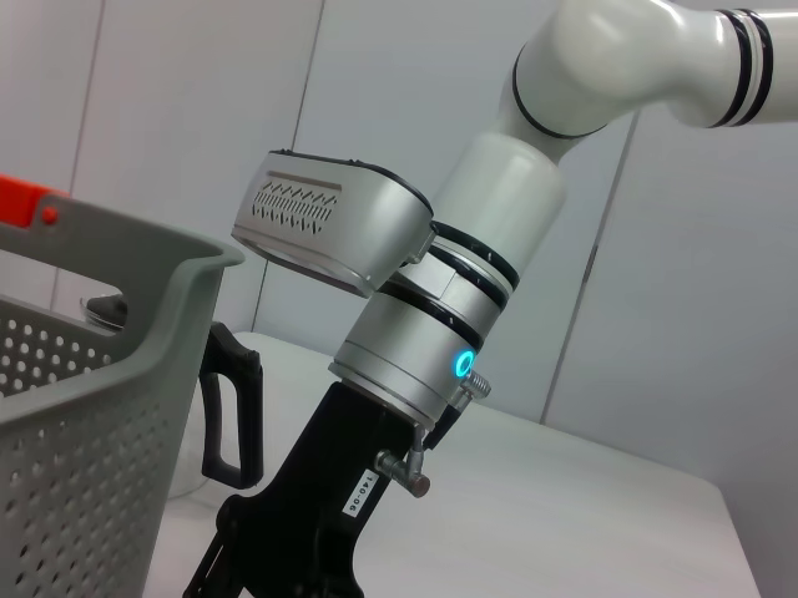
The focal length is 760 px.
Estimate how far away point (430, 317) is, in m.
0.347
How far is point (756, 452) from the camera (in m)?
0.843
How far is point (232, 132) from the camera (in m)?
0.819
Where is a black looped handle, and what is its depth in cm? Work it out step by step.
Pixel: (228, 358)
Opposite edges: (230, 331), (233, 486)
Apparent size = sqrt((233 - 230)^2 + (486 - 331)^2) = 155 px
Real size ≈ 10.4 cm
Depth = focal length * real size / apparent size = 760 * 10.4 / 155 = 51.0 cm
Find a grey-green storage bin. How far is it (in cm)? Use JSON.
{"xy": [95, 401], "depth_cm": 26.3}
